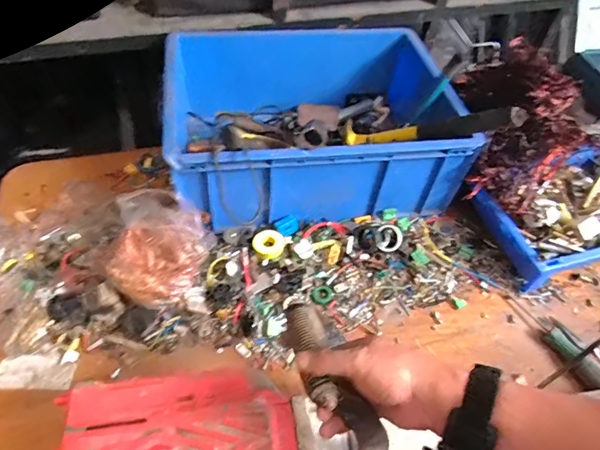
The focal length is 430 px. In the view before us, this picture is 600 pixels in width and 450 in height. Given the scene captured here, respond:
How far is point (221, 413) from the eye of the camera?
1.508 feet

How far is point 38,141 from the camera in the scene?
1459mm

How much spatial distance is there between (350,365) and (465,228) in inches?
20.11

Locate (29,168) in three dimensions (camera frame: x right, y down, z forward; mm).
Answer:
(-521, -110, 824)

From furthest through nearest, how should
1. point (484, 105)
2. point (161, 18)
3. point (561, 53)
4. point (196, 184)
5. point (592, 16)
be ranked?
point (592, 16), point (561, 53), point (161, 18), point (484, 105), point (196, 184)

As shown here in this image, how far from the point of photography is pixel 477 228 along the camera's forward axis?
2.547 ft

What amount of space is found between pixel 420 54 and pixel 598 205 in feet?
1.338

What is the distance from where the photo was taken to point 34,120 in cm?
143.9

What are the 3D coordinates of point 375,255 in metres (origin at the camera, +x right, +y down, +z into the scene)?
(0.128, 0.051, 0.722)

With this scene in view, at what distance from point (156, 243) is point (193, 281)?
0.087 metres

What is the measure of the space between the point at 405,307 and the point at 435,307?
0.161 feet

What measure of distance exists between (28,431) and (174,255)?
0.906ft

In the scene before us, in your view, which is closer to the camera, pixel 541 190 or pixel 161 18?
pixel 541 190

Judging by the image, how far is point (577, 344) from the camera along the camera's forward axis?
65.0 cm

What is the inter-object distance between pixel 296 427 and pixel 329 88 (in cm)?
70.6

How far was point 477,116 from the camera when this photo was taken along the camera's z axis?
66.3cm

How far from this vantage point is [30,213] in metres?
0.745

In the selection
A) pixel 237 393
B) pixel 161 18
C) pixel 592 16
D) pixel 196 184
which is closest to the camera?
pixel 237 393

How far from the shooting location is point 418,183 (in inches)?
28.23

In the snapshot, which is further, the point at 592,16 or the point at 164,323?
the point at 592,16

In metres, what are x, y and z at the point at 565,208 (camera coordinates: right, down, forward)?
(0.439, -0.027, 0.707)

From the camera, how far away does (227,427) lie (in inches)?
17.66

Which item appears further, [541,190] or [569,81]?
[541,190]
